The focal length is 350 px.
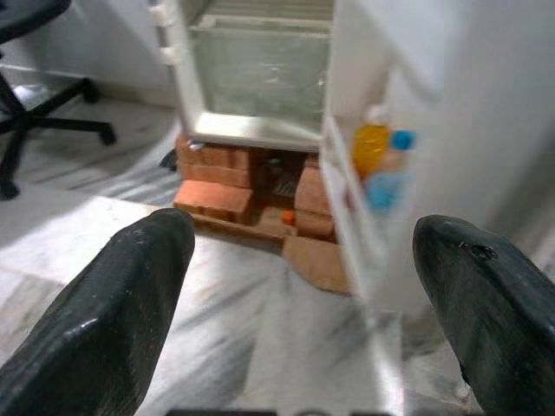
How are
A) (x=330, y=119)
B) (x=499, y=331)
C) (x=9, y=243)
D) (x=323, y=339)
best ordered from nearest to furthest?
(x=499, y=331)
(x=330, y=119)
(x=323, y=339)
(x=9, y=243)

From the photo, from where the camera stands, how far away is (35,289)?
0.849m

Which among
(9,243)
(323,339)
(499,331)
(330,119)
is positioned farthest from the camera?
(9,243)

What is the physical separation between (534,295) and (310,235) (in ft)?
2.681

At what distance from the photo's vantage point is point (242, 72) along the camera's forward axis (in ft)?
2.666

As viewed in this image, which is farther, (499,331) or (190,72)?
(190,72)

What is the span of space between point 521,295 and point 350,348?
74.6 cm

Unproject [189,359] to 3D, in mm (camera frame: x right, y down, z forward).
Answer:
(-190, 316, 738)

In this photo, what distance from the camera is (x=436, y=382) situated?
0.695m

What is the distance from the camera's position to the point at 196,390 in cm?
69.9

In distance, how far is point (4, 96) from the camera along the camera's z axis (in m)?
1.077

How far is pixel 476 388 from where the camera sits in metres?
0.072

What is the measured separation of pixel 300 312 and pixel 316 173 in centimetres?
32.1

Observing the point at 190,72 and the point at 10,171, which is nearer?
the point at 190,72

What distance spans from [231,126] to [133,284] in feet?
2.737

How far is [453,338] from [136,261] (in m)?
0.070

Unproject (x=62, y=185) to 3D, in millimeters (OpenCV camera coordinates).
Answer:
(-657, -69, 1061)

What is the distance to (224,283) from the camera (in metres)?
0.852

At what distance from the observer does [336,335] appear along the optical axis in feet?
2.508

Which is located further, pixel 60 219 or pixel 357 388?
pixel 60 219

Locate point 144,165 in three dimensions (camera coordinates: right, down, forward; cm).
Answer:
(-42.8, -13.4, 111.2)

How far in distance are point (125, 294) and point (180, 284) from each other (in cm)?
3.3

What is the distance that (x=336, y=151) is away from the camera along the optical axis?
0.614m
